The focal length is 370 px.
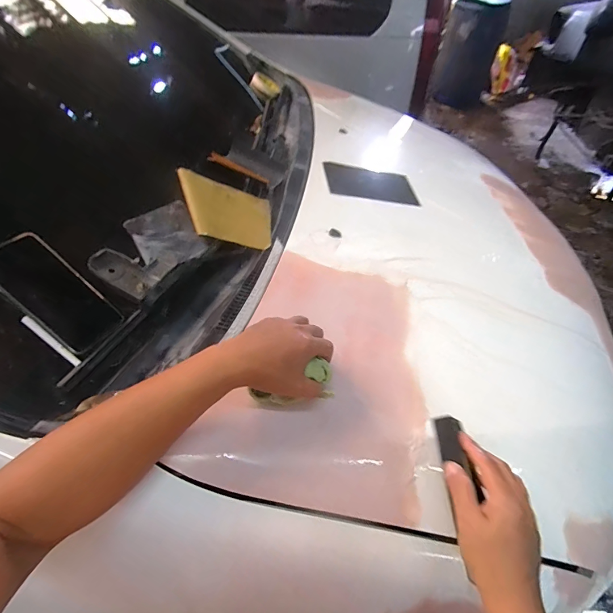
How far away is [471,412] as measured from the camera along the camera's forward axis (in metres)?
0.57

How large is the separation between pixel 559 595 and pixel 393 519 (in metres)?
0.26

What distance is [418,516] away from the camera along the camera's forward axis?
1.513 feet

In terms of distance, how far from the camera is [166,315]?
0.55m

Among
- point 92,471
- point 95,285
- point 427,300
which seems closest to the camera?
point 92,471

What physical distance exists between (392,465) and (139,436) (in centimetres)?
31.8

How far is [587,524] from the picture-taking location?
0.53 metres

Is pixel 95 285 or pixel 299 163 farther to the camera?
pixel 299 163

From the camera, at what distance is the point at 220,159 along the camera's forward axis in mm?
764

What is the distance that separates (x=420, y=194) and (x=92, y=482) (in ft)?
2.84

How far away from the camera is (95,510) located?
1.124 feet

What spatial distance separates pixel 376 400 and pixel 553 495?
0.29 metres

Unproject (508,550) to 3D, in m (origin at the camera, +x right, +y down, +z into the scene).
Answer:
(0.186, 0.224, 0.339)

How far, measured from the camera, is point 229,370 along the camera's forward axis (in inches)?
15.51

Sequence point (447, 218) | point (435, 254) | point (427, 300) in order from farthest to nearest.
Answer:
point (447, 218), point (435, 254), point (427, 300)

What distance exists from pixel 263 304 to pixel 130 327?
0.641 feet

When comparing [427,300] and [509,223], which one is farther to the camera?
[509,223]

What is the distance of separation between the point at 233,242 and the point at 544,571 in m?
0.68

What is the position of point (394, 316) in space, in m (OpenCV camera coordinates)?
(0.147, 0.017, 0.616)

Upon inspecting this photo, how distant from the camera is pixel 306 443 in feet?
1.62

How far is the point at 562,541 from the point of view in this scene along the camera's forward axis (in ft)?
1.65

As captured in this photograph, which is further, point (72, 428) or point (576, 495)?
point (576, 495)

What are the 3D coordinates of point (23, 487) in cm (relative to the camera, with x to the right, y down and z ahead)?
(-23.3, 15.0, 30.5)
